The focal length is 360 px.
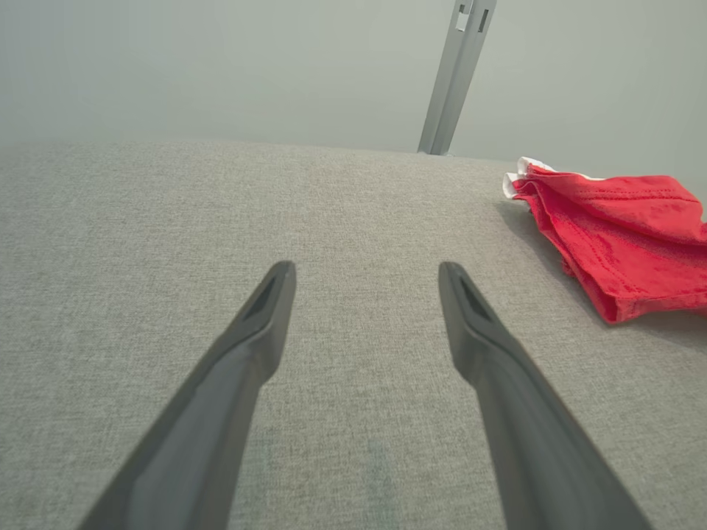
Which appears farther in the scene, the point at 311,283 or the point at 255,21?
the point at 255,21

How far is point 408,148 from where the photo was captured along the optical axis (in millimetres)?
714

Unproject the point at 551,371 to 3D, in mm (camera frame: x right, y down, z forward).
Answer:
(108, 58, 194)

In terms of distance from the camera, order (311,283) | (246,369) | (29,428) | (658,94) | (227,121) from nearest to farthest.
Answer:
1. (246,369)
2. (29,428)
3. (311,283)
4. (227,121)
5. (658,94)

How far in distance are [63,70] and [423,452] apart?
28.47 inches

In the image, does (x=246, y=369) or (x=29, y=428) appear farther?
(x=29, y=428)

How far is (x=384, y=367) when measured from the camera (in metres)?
0.183

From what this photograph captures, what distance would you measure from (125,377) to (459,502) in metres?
0.155

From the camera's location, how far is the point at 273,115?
635mm

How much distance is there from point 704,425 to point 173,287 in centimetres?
30.1

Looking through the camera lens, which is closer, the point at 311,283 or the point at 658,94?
the point at 311,283

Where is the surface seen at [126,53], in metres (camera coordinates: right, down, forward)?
(-0.352, -0.329, 0.533)

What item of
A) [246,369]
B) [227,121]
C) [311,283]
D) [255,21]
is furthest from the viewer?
[227,121]

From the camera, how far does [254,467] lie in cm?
14.5

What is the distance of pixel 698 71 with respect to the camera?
702 mm

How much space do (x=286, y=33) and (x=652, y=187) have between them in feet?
1.779

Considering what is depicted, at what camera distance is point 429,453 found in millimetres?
158

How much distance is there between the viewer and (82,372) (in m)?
0.163

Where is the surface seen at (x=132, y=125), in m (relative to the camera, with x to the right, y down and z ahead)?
(-0.382, -0.242, 0.604)

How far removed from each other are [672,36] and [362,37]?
0.616 m

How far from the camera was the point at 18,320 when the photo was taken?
0.585 ft

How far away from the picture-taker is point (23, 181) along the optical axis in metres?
0.271

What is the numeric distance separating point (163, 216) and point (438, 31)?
1.839ft
